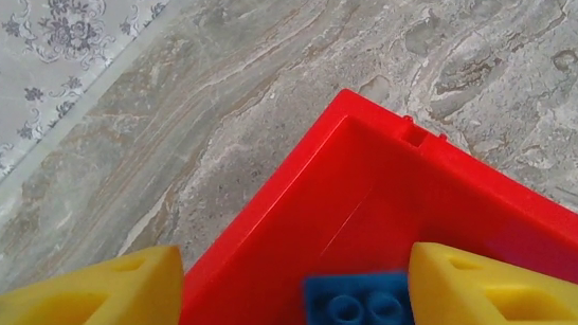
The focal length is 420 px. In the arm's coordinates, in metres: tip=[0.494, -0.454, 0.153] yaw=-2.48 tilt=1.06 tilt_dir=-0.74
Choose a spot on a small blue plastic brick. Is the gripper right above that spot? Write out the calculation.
Small blue plastic brick: pixel (359, 314)
Spot straight below the gripper: (355, 319)
Offset right in the image ≈ 0.001 m
Offset up in the image ≈ 0.002 m
Image right, in the arm's axes = (cos(yaw), sin(yaw)) = (cos(-2.48), sin(-2.48)) = (-0.789, -0.614)
Image up, in the arm's axes = (-sin(yaw), cos(yaw)) = (0.614, -0.789)
Move = offset right · image right + offset up · image up = 0.001 · (-0.789, -0.614) + 0.002 · (0.614, -0.789) = (0.000, -0.002) m
New position = tip + move = (0.494, -0.454) + (0.000, -0.002) = (0.494, -0.456) m
Length of the move = √(0.000² + (-0.002)²) = 0.002 m
Lined up (within 0.02 m)? 0.002 < 0.02, so yes
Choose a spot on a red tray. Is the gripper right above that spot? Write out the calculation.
Red tray: pixel (371, 185)
Spot straight below the gripper: (355, 319)
Offset right in the image ≈ 0.011 m
Offset up in the image ≈ 0.061 m
Image right, in the arm's axes = (cos(yaw), sin(yaw)) = (cos(-2.48), sin(-2.48)) = (-0.789, -0.614)
Image up, in the arm's axes = (-sin(yaw), cos(yaw)) = (0.614, -0.789)
Move = offset right · image right + offset up · image up = 0.011 · (-0.789, -0.614) + 0.061 · (0.614, -0.789) = (0.029, -0.055) m
New position = tip + move = (0.494, -0.454) + (0.029, -0.055) = (0.523, -0.509) m
Length of the move = √(0.029² + (-0.055)²) = 0.062 m
Lined up (within 0.02 m)? 0.062 ≥ 0.02, so no
